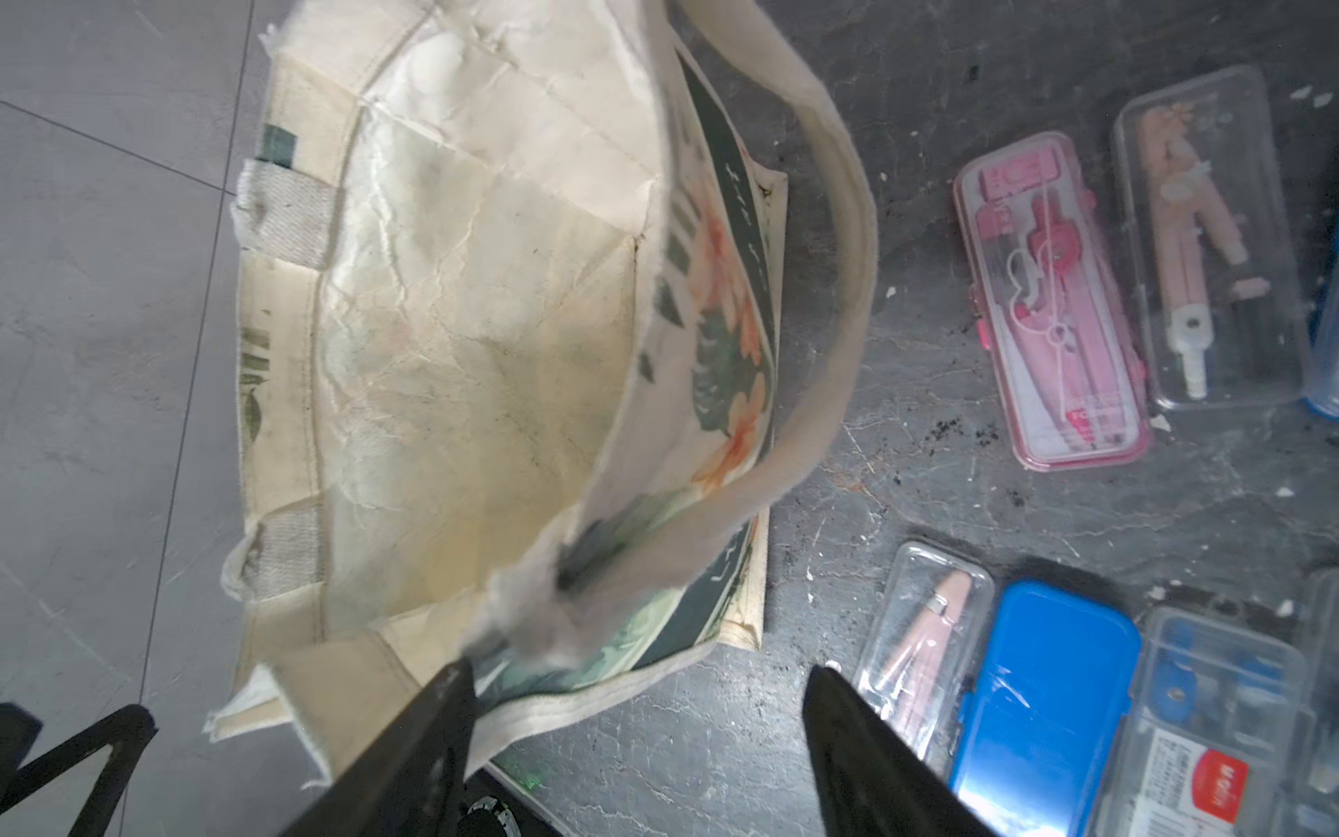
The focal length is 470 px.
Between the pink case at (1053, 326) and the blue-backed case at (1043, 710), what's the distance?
17.7 cm
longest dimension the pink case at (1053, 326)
16.3 cm
